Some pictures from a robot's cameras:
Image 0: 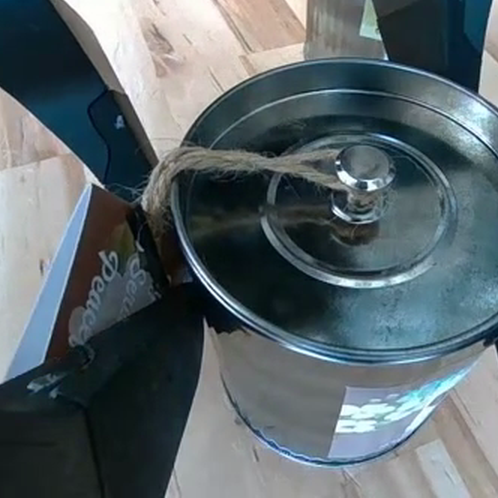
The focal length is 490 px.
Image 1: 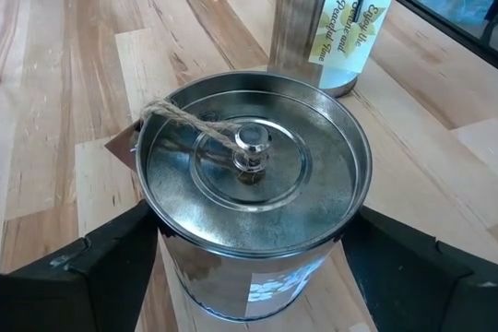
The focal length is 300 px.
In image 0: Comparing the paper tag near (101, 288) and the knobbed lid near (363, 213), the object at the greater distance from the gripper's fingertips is the paper tag.
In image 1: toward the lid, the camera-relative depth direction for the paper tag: closer
